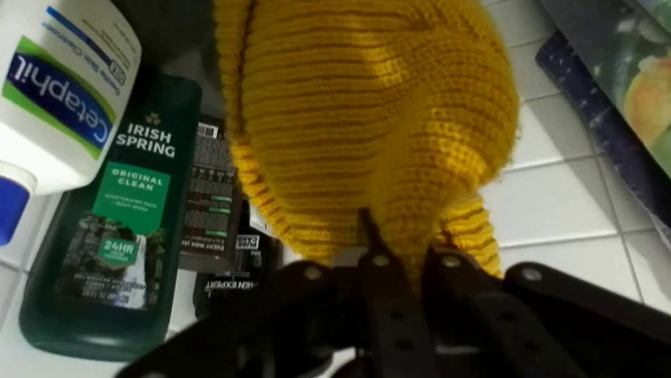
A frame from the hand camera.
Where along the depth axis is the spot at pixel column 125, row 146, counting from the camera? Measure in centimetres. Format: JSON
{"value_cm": 34.0}

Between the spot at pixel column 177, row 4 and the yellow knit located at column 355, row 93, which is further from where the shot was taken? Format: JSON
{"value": "spot at pixel column 177, row 4"}

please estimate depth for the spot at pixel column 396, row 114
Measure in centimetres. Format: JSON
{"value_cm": 15.9}

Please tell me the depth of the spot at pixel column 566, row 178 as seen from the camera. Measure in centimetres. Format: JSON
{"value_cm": 43.5}

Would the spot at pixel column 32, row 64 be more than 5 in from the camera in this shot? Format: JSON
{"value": true}

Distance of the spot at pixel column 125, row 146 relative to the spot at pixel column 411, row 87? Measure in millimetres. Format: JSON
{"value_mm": 253}

